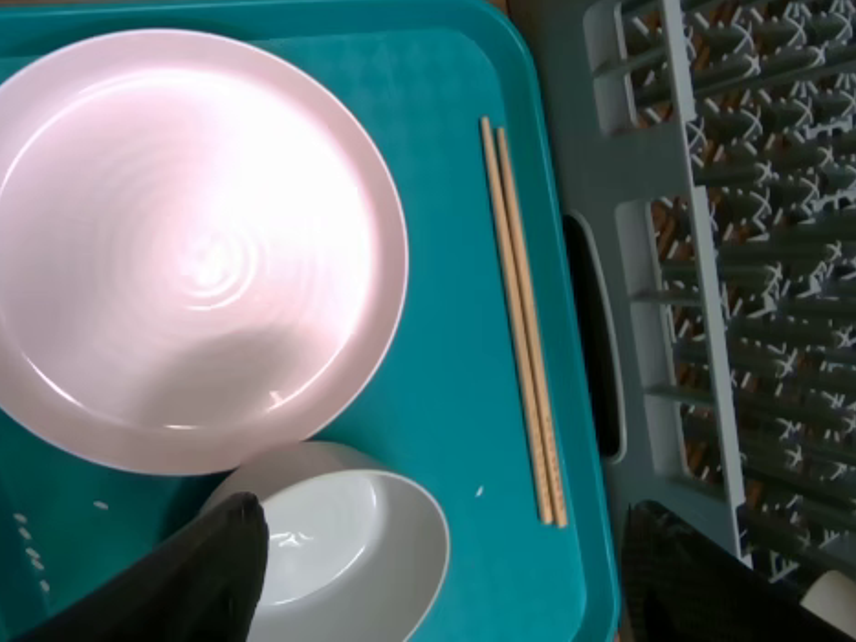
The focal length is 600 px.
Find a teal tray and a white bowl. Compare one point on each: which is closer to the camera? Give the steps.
Teal tray: pixel (418, 55), depth ≈ 31.1 cm
White bowl: pixel (171, 246), depth ≈ 26.4 cm
Depths: 26.4 < 31.1
Closer: white bowl
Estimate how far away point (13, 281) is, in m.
0.237
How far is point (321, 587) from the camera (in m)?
0.302
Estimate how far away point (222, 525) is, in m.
0.080
